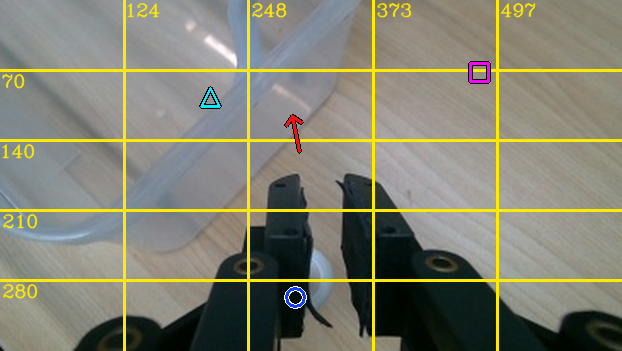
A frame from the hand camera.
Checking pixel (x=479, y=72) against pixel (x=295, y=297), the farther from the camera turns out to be pixel (x=479, y=72).
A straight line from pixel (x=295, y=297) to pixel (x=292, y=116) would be 17 cm long.
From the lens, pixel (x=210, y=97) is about 24 cm away.
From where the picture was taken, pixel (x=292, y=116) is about 24 cm away.
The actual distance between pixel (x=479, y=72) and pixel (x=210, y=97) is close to 18 cm.
